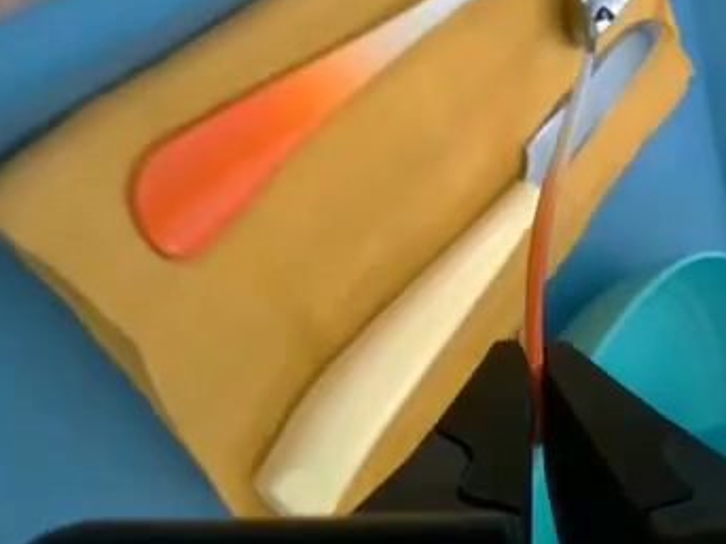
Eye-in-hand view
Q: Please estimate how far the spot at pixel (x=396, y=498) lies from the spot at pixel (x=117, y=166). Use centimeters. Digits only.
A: 7.9
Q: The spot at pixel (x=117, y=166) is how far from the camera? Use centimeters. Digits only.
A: 11.7
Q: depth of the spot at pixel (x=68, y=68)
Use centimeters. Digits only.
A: 10.7
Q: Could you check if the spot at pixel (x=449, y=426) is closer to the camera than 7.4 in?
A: yes
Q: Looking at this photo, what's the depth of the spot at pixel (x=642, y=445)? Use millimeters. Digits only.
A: 68
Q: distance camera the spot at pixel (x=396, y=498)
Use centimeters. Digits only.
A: 6.2
